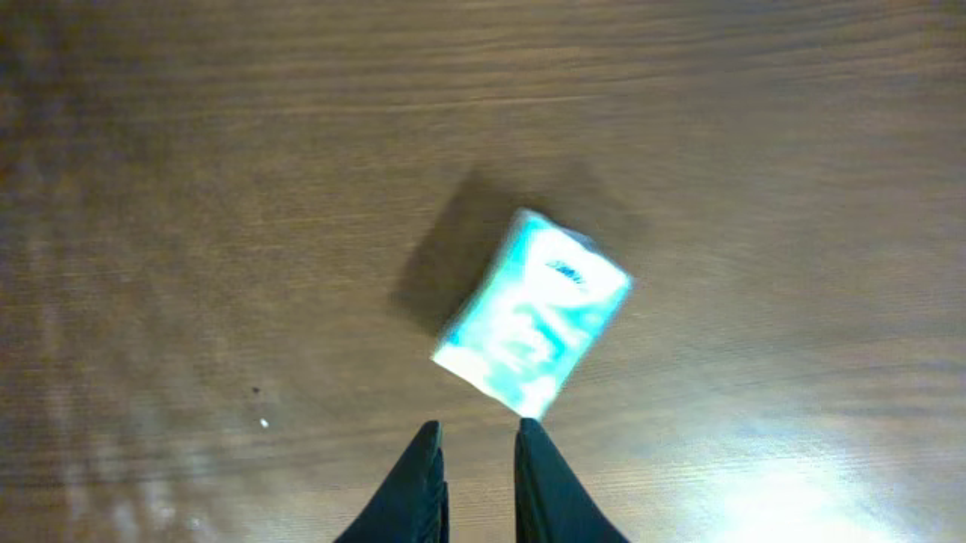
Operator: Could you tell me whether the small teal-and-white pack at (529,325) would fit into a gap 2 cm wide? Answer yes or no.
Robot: no
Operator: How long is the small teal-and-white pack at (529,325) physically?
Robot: 7.6 cm
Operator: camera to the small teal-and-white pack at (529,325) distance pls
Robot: 20.2 cm
